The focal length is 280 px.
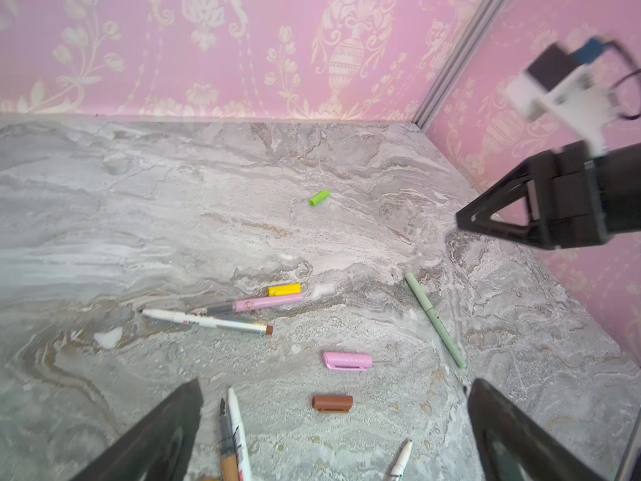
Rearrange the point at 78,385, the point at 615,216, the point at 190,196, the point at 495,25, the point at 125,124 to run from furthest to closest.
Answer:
the point at 495,25
the point at 125,124
the point at 190,196
the point at 78,385
the point at 615,216

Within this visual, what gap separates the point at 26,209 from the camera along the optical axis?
31.6 cm

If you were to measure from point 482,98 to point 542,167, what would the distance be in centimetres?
60.8

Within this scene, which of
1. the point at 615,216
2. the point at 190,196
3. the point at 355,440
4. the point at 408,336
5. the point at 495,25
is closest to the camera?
the point at 615,216

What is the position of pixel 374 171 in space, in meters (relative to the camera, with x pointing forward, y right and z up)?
(0.568, 0.113, 0.134)

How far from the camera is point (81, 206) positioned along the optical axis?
0.337m

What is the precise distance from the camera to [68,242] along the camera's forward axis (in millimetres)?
309

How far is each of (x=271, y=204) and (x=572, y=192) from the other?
35.2 centimetres

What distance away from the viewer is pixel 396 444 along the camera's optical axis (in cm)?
28.9

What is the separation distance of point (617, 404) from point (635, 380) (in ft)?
0.307

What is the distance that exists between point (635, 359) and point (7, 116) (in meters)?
1.094

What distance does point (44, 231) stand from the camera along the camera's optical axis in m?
0.308

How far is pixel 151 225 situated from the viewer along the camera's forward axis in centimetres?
34.9

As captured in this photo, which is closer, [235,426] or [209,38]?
[235,426]

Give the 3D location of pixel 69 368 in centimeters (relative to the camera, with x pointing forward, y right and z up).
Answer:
(25.0, -21.4, -10.2)

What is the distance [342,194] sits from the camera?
492mm

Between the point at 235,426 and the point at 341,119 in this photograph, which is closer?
the point at 235,426

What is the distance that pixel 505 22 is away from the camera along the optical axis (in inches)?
23.57

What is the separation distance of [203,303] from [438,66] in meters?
0.748

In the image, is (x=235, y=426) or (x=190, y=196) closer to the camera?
(x=235, y=426)

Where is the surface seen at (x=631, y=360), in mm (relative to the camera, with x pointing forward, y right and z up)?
(478, 571, -206)

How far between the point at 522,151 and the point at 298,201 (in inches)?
21.67

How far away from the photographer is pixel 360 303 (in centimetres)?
37.5
